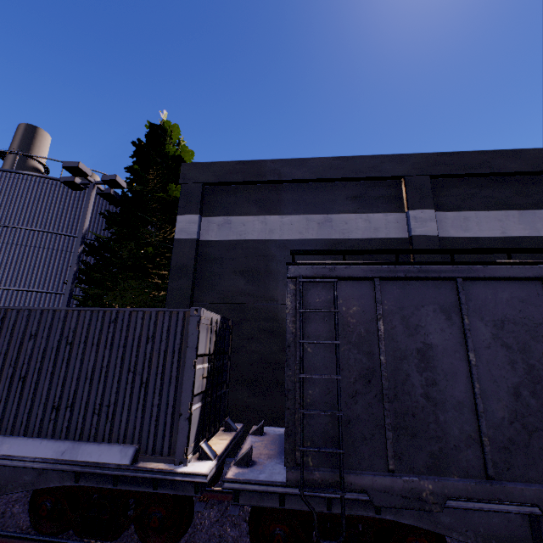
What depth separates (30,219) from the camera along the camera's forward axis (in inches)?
547

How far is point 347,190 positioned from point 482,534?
988 centimetres

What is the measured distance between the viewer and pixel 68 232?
47.5 ft

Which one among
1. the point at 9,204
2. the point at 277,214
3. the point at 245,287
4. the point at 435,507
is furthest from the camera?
the point at 9,204

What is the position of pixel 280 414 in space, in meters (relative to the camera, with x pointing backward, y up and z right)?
(-8.94, -4.71, 0.29)

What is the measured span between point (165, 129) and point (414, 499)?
18.1m

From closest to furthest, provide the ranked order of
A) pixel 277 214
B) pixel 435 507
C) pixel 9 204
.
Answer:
pixel 435 507
pixel 277 214
pixel 9 204

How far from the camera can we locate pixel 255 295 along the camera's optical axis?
10.1 m

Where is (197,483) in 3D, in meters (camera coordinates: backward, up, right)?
(-4.39, -3.43, -1.20)

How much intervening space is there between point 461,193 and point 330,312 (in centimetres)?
922

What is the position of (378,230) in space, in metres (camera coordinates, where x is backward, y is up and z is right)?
(-10.28, 1.56, 4.06)

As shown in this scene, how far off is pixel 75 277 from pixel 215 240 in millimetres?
5377

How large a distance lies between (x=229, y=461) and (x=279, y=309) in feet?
16.5

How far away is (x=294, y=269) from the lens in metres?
4.84

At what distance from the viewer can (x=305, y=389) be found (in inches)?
172

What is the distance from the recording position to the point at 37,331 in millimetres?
5539

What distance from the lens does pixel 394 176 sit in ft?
34.6

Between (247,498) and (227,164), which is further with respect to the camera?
(227,164)

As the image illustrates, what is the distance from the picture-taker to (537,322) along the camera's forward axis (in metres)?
4.29

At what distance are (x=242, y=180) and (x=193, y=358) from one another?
816cm

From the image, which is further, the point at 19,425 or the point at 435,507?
the point at 19,425

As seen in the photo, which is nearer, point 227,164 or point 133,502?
point 133,502

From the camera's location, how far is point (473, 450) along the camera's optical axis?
3934 millimetres
